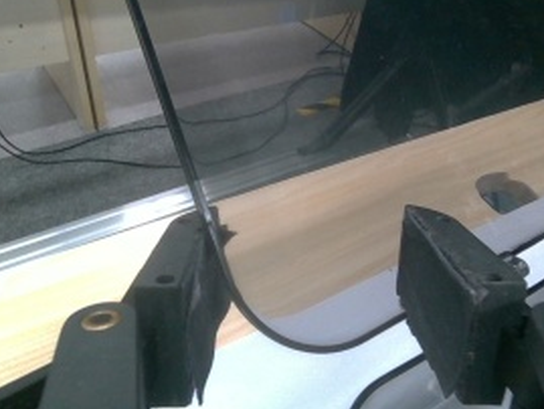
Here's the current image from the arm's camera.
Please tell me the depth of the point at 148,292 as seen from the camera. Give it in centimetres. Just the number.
7.1
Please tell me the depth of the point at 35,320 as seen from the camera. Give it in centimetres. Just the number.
21.4
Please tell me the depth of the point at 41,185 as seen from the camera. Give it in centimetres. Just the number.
116.7
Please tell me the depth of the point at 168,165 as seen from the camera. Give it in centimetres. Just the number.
129.5
